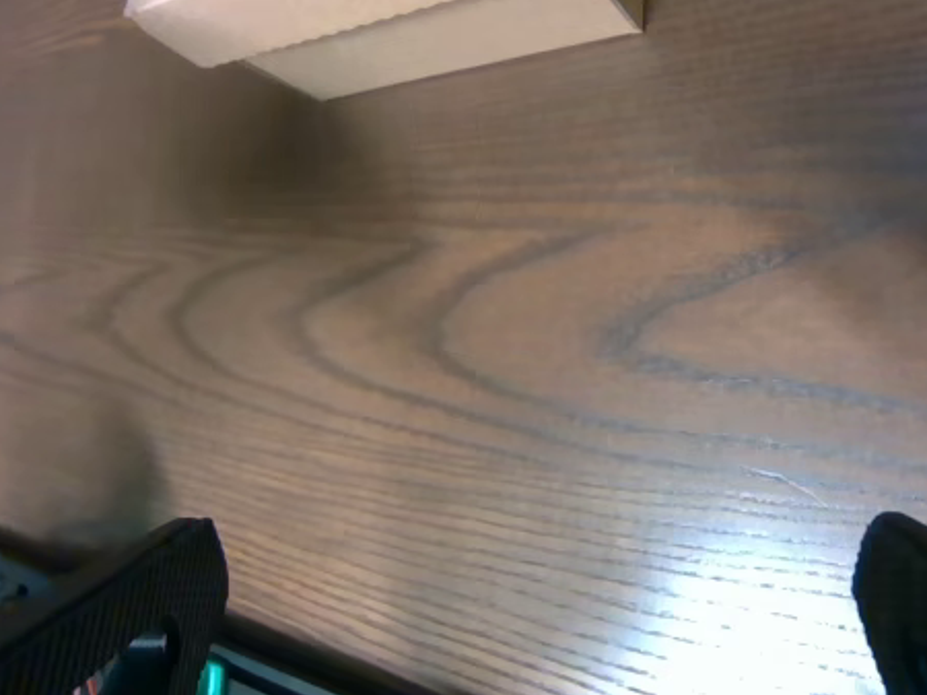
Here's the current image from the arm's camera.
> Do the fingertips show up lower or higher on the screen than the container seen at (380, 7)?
The fingertips are lower in the photo.
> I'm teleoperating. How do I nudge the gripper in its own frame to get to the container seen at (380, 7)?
Go 6 cm to the left, 8 cm up and 21 cm forward.
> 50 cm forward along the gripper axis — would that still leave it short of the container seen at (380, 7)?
no
